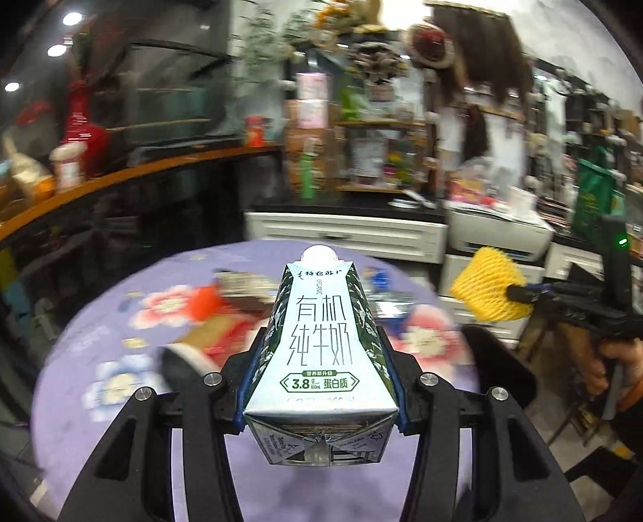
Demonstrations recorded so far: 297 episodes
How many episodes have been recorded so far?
So far, 297 episodes have been recorded.
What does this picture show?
A black gripper holds a carton over a round table with a purple floral cloth in a cluttered room, while a hand at the right holds another gripper with a yellow object.
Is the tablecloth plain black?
No, it isn't
Can you tell how far the spot at pixel (490, 315) is from the camera? Report lengths in inches.
8.3
the spot at pixel (342, 335) further than 7 in from cam
Reply YES or NO.
NO
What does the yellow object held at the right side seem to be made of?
Sponge or foam
